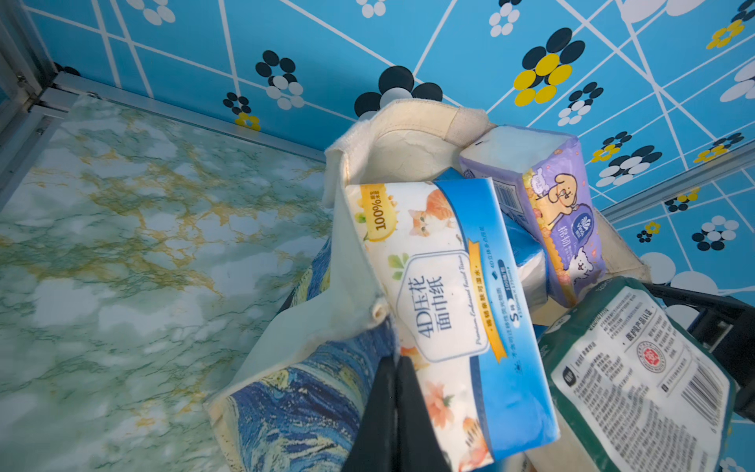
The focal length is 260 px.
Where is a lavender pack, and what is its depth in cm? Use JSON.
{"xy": [533, 164], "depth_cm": 17.8}
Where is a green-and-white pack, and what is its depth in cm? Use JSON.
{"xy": [643, 390], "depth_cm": 16.9}
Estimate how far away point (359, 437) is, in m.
0.062
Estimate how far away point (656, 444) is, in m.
0.155
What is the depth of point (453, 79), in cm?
41.2
